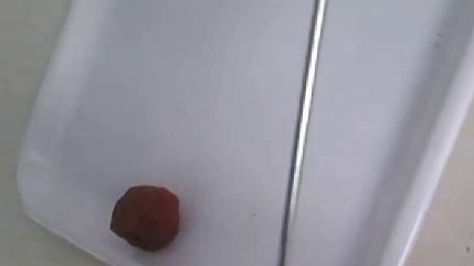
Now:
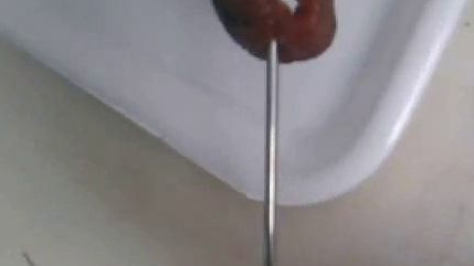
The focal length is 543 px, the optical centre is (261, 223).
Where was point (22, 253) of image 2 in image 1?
out of view
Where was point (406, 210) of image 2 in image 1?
out of view
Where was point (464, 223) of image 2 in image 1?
out of view
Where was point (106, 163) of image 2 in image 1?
out of view
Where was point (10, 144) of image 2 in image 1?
out of view
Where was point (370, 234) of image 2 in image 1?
out of view
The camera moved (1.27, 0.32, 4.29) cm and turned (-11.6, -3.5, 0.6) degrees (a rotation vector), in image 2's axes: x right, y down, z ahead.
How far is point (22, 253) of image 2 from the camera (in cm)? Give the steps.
Same point in image 1: out of view, so can't triangulate
Estimated depth ≈ 21.3 cm
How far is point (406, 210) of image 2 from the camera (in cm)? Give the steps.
Same point in image 1: out of view, so can't triangulate
Estimated depth ≈ 12.4 cm
